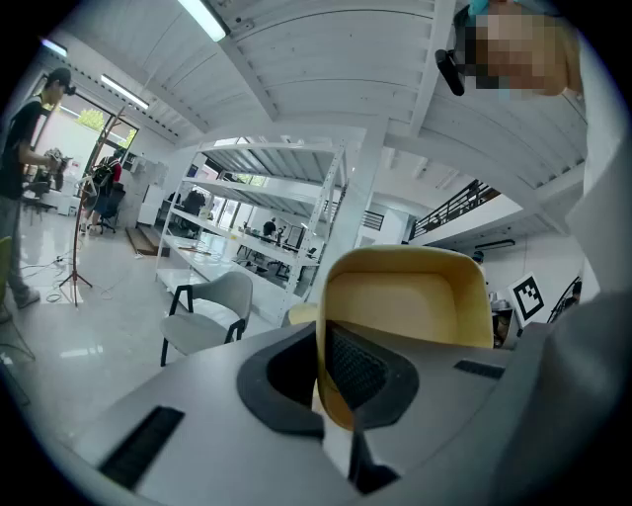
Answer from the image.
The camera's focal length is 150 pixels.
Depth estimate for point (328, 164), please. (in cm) About 121.6 cm
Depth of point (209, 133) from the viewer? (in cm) About 221.4 cm
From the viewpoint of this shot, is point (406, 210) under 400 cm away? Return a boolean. False
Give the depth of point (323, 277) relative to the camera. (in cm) About 135.5 cm
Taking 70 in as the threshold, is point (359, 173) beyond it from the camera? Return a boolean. False
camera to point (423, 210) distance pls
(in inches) About 233.3 in
